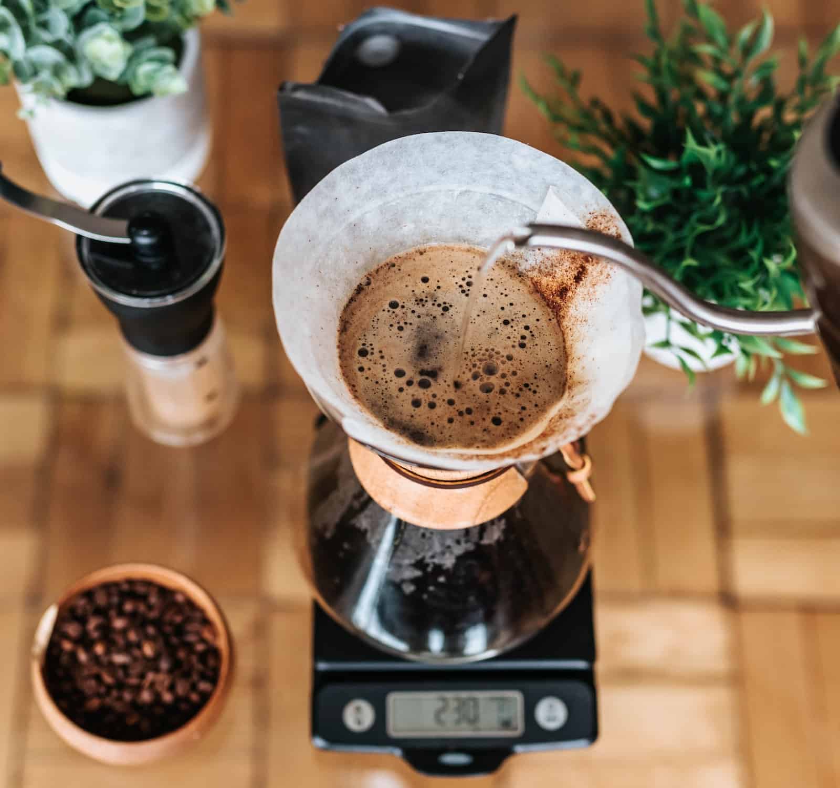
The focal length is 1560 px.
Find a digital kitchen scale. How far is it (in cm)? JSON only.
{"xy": [458, 698], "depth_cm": 81.7}
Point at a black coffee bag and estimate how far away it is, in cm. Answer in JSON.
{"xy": [394, 89], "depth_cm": 84.3}
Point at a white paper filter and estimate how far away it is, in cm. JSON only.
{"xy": [464, 215], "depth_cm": 67.0}
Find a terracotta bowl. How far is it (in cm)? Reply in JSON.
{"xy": [158, 742], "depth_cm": 80.7}
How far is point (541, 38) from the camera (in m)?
1.002
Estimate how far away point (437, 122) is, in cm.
80.3
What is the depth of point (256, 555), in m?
0.908
